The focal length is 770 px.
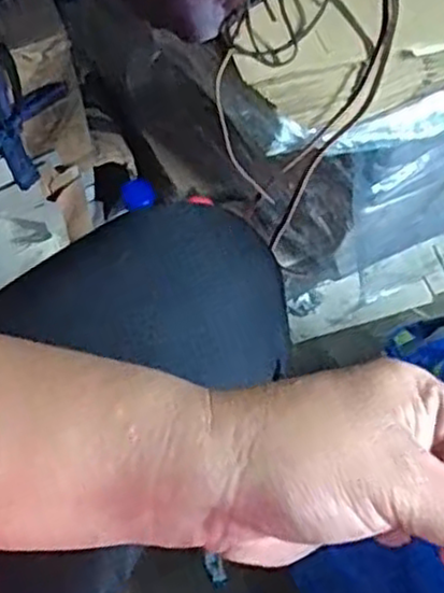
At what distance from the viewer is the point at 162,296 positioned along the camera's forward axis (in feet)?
1.498

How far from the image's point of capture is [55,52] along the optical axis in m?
0.584

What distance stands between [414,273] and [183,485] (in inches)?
29.86

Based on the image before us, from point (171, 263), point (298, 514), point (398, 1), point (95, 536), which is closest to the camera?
point (298, 514)

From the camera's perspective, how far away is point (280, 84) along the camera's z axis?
49.3cm

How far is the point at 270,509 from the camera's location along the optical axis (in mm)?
242

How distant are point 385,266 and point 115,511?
69.9 centimetres

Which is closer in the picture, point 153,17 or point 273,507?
point 273,507

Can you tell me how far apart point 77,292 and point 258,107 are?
0.582 feet

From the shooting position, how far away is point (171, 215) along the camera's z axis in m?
0.446

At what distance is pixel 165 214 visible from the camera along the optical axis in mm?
446

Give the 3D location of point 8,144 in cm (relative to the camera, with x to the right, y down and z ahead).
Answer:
(-17.4, -12.3, 60.7)

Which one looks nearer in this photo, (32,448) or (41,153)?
(32,448)

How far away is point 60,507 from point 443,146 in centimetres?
44.7

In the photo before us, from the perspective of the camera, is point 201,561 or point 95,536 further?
point 201,561

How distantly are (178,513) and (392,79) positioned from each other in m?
0.367

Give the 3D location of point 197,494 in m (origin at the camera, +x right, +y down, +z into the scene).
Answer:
(-0.008, 0.063, 0.248)

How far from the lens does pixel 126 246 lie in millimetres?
443

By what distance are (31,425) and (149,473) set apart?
0.042 m

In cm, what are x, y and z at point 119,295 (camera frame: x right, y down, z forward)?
(-6.0, -0.1, 45.0)

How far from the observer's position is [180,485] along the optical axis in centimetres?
24.6

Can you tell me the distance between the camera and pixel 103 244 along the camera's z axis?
442 millimetres

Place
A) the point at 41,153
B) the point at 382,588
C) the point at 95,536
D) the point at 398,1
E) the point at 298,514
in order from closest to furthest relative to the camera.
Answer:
the point at 298,514 < the point at 95,536 < the point at 398,1 < the point at 41,153 < the point at 382,588
